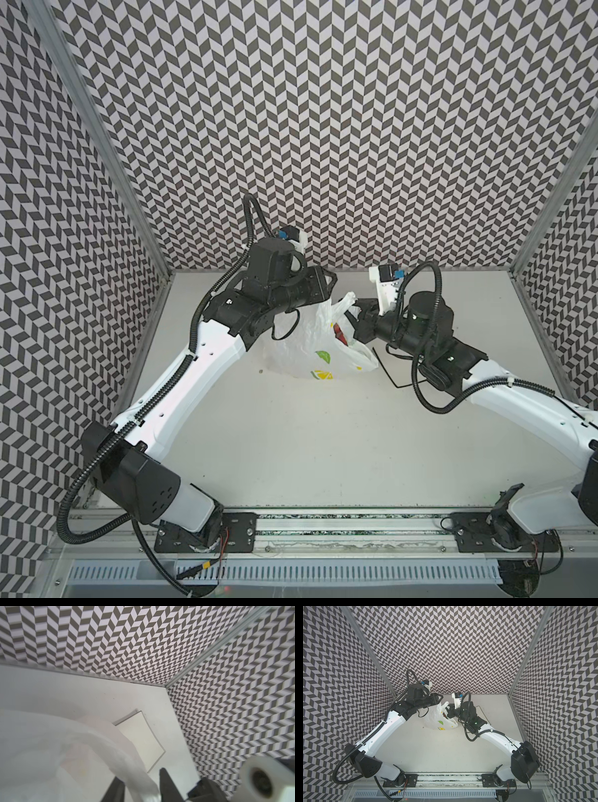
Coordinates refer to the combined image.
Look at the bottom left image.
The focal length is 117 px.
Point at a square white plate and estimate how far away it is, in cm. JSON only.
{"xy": [141, 743], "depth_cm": 51.9}
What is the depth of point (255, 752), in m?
0.527
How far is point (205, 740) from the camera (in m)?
0.684
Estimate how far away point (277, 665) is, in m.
0.474
